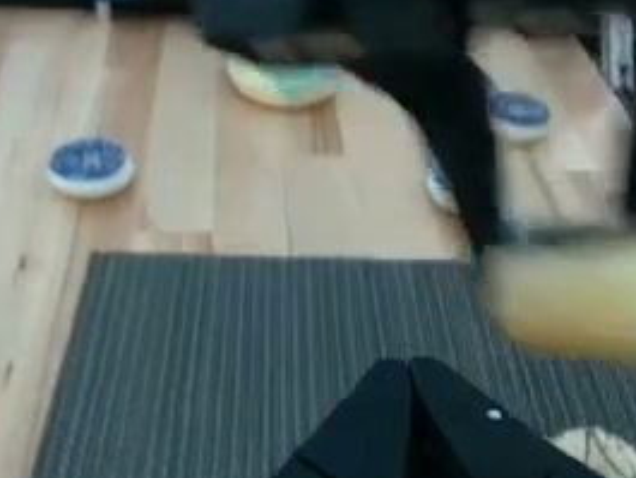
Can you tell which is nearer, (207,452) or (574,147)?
(207,452)

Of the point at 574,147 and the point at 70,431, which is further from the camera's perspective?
the point at 574,147

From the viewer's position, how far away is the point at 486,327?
41.0 centimetres

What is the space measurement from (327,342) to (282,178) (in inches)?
5.69

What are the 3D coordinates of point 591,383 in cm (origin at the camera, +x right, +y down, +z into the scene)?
(13.8, 7.3, 38.4)

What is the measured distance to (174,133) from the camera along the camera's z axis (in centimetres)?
53.5

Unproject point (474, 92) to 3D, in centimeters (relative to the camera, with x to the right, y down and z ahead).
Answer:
(3.8, -3.5, 18.9)

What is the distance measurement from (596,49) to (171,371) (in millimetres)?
503

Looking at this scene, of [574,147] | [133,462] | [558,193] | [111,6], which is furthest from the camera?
[111,6]

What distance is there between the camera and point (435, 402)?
88mm

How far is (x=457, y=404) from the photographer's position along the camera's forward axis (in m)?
0.09

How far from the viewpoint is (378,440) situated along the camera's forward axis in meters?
0.08

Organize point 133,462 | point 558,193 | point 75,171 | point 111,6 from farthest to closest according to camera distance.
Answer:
point 111,6, point 558,193, point 75,171, point 133,462

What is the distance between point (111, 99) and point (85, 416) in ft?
0.92

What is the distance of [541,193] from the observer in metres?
0.51

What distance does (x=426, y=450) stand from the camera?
0.09 m

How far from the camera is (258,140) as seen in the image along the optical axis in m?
0.53

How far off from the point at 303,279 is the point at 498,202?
0.787ft

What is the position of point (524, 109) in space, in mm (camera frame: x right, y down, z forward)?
(150, -94, 563)

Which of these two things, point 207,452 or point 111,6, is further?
point 111,6

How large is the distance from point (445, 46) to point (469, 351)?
0.23m

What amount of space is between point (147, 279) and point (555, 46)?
0.44 metres

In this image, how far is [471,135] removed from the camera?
19.3 cm
